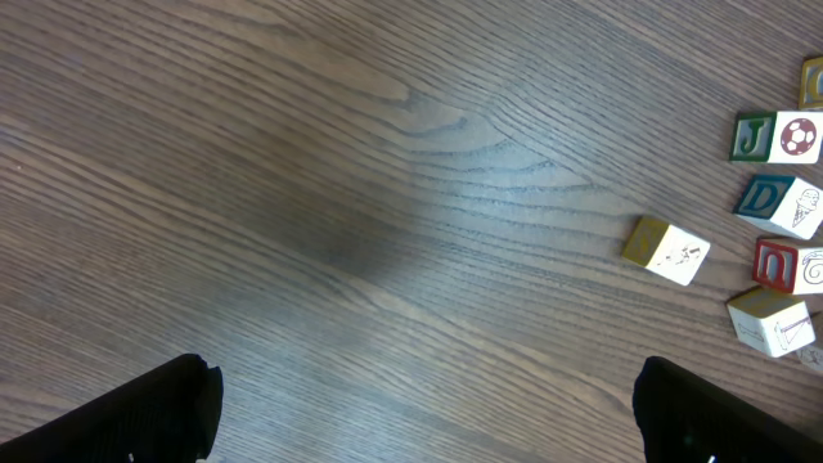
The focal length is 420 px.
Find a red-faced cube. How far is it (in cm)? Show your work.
Pixel: (787, 257)
Opposite edges: (788, 239), (788, 292)
Span in the image = 292 - 239 = 53 px
Actual span: about 3.4 cm
Depth = focal length * actual span / span in the image = 420 * 3.4 / 53 = 26.9 cm
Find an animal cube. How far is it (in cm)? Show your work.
Pixel: (664, 248)
Opposite edges: (655, 271), (677, 228)
Span in the image = sqrt((677 - 655)^2 + (271 - 228)^2) = 48 px
Actual span: about 2.9 cm
Depth = focal length * actual span / span in the image = 420 * 2.9 / 48 = 25.4 cm
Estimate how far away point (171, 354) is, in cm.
27.7
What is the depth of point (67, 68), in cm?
24.1
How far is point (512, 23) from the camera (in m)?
0.251
